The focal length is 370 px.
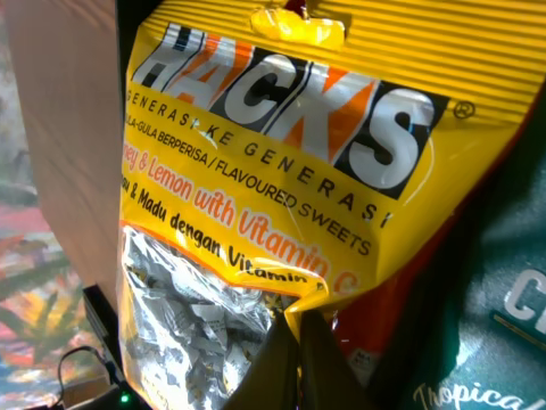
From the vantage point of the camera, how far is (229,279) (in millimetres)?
96

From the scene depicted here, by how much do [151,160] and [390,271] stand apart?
2.89 inches

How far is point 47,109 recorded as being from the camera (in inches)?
22.48

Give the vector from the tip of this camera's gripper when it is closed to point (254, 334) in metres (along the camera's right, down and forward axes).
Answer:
(-0.010, 0.001, 0.006)

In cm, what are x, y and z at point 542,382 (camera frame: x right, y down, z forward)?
(5.7, 3.8, 7.4)

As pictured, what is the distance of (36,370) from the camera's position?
1457mm

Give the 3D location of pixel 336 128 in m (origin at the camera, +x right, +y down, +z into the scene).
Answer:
(0.015, -0.018, 0.088)

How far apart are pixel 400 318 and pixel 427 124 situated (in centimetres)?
5.2

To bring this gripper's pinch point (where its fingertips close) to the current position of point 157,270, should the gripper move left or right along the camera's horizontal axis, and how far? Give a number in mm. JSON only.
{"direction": "left", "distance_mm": 40}

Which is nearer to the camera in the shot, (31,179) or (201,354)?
(201,354)

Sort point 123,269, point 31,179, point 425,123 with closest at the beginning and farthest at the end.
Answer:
point 425,123
point 123,269
point 31,179

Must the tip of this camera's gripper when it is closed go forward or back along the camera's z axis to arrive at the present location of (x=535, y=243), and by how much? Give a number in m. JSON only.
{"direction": "back", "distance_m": 0.024}

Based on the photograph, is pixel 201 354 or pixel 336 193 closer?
pixel 336 193

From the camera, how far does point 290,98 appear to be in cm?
9.5

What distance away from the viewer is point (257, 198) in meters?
0.091

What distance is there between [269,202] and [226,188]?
1.3cm

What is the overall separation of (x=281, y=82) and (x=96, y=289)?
1.919 ft

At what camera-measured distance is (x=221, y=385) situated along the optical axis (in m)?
0.107

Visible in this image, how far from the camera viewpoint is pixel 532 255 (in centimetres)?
7.2

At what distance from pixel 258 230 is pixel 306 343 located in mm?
29

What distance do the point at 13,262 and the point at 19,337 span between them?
338 mm

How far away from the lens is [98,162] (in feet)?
1.431

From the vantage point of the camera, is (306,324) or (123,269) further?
(123,269)

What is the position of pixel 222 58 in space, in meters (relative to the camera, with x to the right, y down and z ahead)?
(-0.015, -0.043, 0.108)

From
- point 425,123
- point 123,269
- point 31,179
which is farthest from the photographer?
point 31,179

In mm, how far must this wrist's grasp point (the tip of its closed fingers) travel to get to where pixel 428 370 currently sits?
38

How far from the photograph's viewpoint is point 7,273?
118.3 cm
